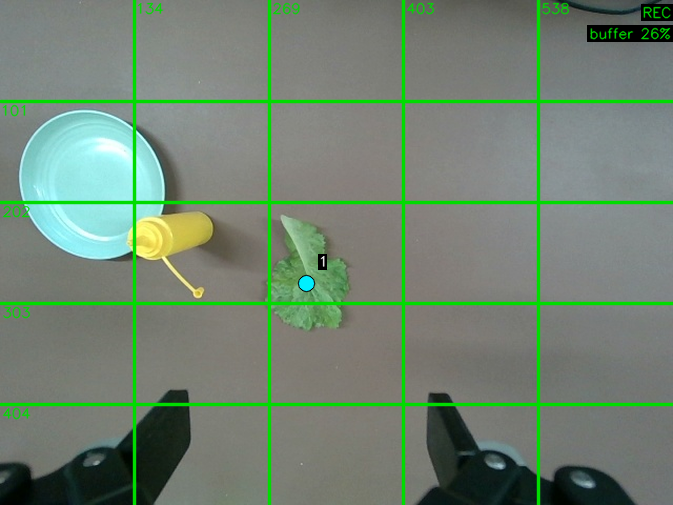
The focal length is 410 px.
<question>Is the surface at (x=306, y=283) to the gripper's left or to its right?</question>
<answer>left</answer>
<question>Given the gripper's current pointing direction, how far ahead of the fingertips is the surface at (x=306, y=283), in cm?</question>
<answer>about 39.9 cm</answer>
